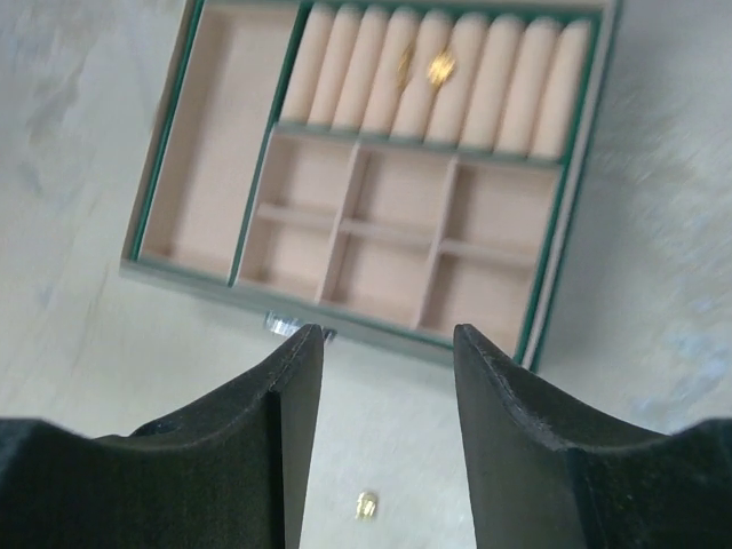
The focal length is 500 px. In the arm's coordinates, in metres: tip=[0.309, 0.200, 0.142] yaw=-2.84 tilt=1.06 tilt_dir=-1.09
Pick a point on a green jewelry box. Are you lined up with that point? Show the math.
Green jewelry box: at (378, 233)
Where the gripper would land if it went straight down: (441, 339)
Offset right in the image ≈ -0.029 m
Offset up in the image ≈ 0.050 m
Image right, in the arm's axes = (cos(yaw), sin(yaw)) = (cos(-2.84), sin(-2.84)) = (-0.955, -0.297)
Image up, in the arm's axes = (-sin(yaw), cos(yaw)) = (0.297, -0.955)
Move = offset right × image right + offset up × image up = -0.029 × (-0.955, -0.297) + 0.050 × (0.297, -0.955) = (0.043, -0.039) m
Target = tip + move = (0.309, 0.200) + (0.043, -0.039) = (0.352, 0.161) m
Length of the move = √(0.043² + (-0.039)²) = 0.058 m
Lined up (within 0.02 m)? 0.058 ≥ 0.02, so no
